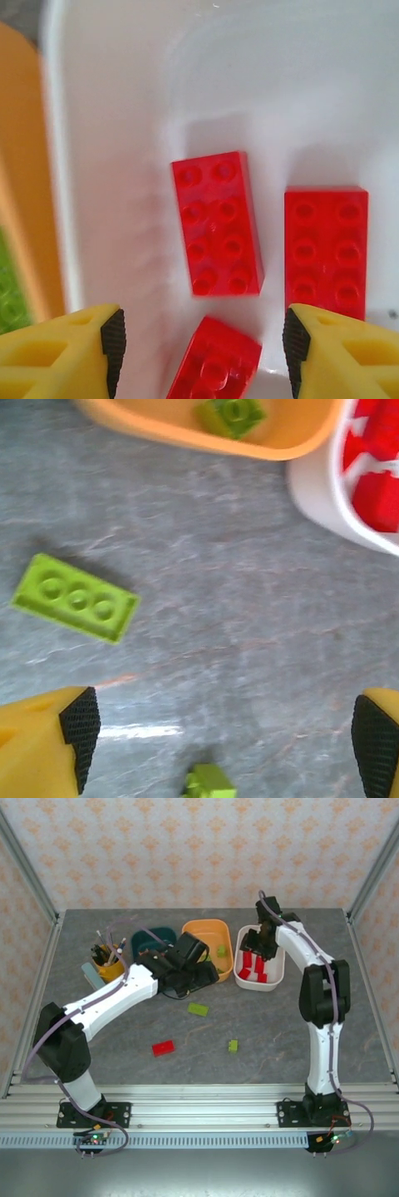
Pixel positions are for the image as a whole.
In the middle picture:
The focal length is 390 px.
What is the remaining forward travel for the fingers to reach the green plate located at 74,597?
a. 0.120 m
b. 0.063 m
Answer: a
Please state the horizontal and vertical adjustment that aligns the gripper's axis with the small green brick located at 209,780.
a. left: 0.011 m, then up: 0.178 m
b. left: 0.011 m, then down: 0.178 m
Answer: b
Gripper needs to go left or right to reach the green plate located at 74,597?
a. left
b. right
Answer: a
